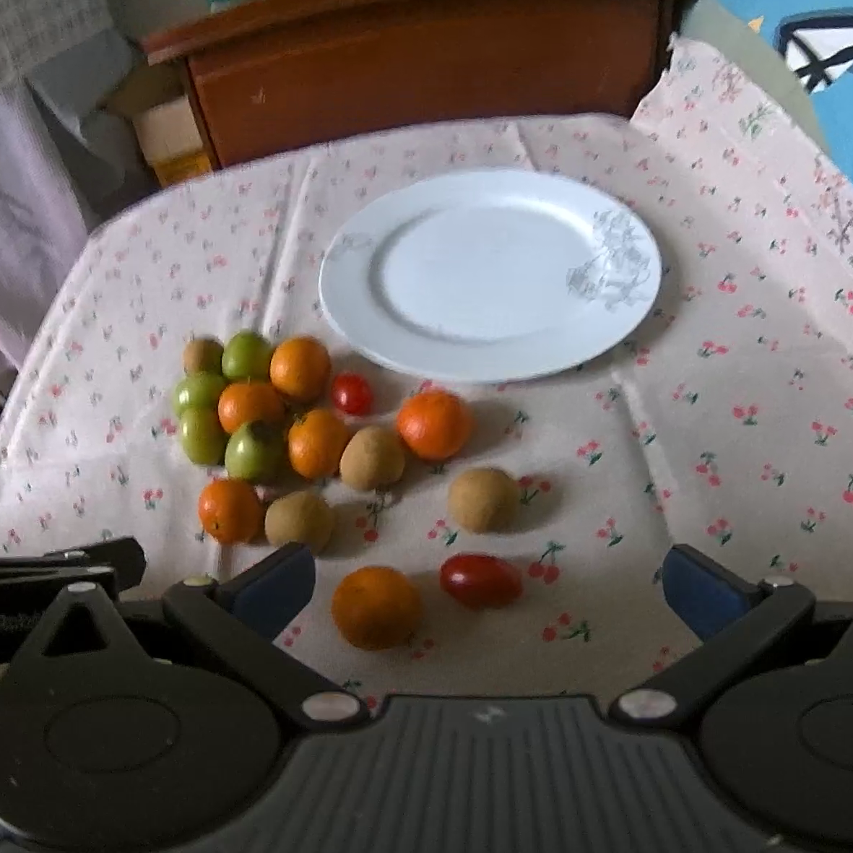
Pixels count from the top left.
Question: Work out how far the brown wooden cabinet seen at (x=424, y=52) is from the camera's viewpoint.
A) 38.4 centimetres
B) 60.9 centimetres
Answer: A

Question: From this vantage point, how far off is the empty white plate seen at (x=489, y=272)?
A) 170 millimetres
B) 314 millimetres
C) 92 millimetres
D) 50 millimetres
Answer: B

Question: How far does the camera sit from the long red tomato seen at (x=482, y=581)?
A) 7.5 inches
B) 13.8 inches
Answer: A

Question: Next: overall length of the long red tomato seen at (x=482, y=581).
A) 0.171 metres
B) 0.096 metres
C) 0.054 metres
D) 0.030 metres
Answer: D

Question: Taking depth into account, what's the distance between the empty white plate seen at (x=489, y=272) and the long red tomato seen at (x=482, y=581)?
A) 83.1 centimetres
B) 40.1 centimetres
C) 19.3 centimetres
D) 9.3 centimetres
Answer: C

